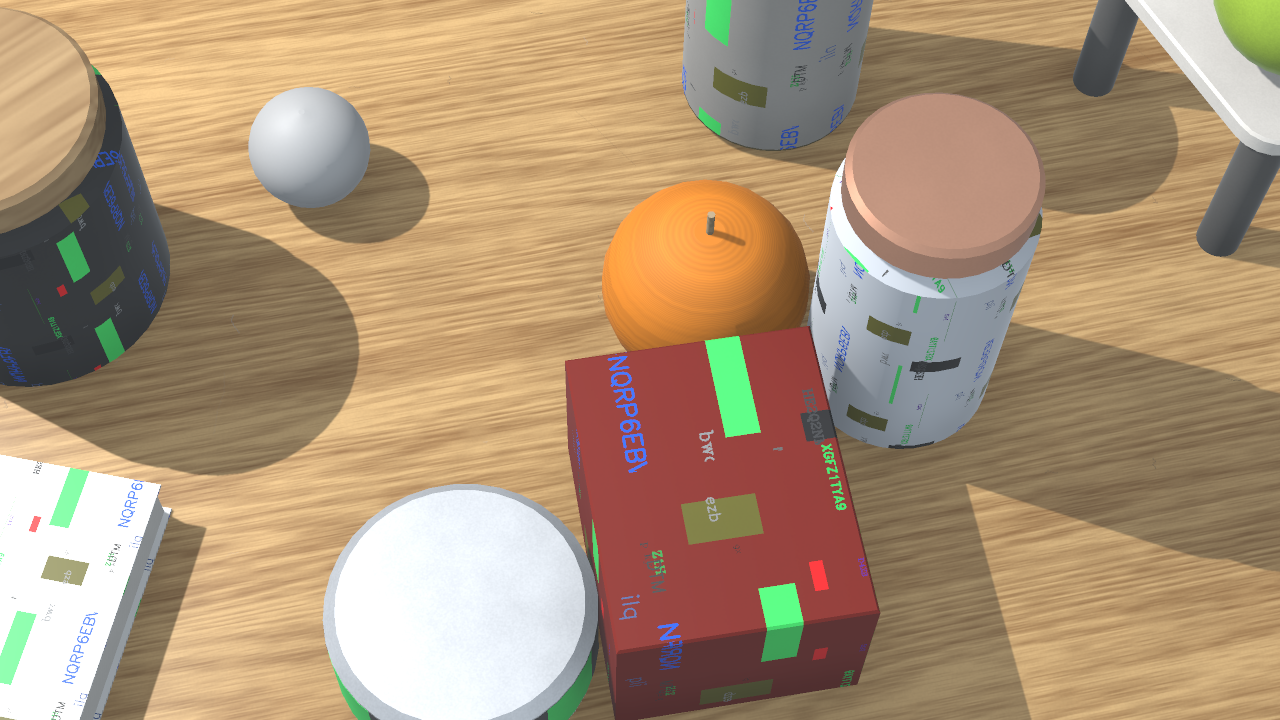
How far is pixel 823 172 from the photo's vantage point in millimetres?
732

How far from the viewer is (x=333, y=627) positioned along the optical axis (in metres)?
0.61

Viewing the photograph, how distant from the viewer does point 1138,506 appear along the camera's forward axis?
66.8cm

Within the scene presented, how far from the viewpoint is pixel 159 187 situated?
72.4cm

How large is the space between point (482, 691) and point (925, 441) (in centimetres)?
17.6

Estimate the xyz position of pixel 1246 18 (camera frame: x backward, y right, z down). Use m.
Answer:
(-0.638, 0.195, -0.110)

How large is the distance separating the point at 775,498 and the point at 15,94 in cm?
26.5

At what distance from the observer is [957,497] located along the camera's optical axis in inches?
26.33

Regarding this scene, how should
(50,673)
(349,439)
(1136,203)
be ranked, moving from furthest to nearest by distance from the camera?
(1136,203)
(349,439)
(50,673)

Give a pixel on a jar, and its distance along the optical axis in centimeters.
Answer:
(923,265), 57.5 centimeters

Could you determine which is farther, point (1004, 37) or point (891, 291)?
point (1004, 37)

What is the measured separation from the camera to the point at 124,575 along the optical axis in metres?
0.63

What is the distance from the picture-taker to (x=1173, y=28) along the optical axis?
67.7 cm

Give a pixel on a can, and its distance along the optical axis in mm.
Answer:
(462, 610), 609 mm

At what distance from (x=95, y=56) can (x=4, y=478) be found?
18.7 centimetres

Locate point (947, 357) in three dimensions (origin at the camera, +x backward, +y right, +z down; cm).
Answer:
(-61.7, 9.5, -0.1)

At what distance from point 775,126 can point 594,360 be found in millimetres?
144

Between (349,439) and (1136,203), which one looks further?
(1136,203)

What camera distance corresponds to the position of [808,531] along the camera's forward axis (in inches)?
23.35
